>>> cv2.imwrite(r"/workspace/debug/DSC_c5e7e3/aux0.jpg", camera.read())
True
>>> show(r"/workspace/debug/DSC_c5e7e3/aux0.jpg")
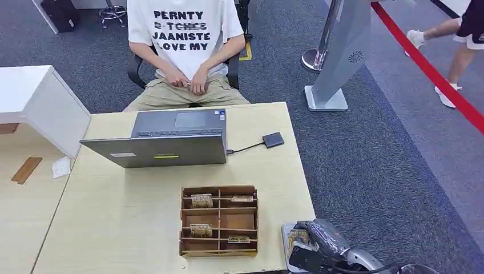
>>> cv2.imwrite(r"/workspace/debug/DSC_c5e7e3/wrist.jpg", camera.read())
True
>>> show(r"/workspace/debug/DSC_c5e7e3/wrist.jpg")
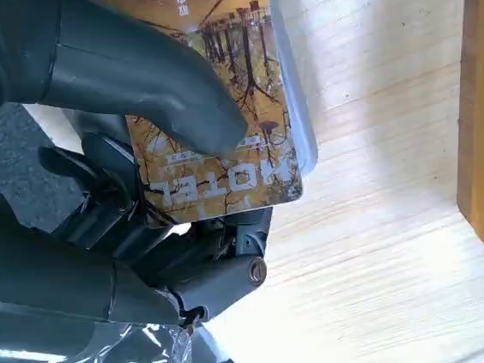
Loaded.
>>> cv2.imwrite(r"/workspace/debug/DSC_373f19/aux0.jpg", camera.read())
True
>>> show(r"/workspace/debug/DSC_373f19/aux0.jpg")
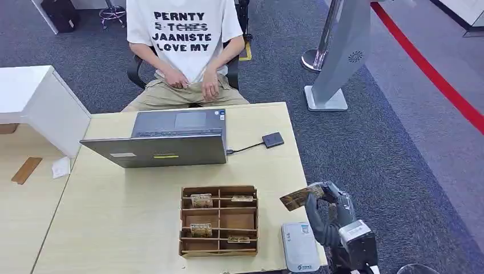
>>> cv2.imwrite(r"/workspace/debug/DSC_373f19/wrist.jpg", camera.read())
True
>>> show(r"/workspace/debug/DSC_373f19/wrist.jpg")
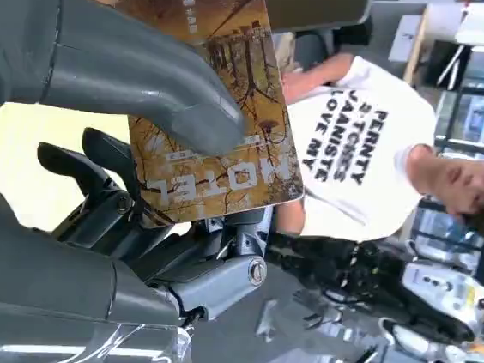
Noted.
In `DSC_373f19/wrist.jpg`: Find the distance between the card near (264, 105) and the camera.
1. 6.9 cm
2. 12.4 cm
2.

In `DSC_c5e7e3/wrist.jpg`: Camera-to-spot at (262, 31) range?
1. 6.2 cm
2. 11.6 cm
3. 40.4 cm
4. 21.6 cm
2.

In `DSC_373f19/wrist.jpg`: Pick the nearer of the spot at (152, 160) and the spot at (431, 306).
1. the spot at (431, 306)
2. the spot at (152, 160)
2.

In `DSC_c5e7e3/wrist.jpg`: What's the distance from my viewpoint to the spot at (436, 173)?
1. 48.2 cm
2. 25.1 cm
2.

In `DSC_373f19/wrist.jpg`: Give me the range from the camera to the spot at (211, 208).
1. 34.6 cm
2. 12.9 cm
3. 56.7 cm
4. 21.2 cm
2.

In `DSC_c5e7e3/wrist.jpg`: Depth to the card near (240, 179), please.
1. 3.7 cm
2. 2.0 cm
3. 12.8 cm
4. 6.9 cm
3.

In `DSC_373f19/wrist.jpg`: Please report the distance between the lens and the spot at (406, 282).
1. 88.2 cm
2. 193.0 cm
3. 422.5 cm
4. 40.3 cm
2.

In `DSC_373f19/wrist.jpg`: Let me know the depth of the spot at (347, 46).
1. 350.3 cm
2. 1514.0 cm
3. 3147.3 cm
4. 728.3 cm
1.

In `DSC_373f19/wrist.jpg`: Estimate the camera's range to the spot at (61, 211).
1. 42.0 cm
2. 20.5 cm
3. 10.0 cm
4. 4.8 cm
1.

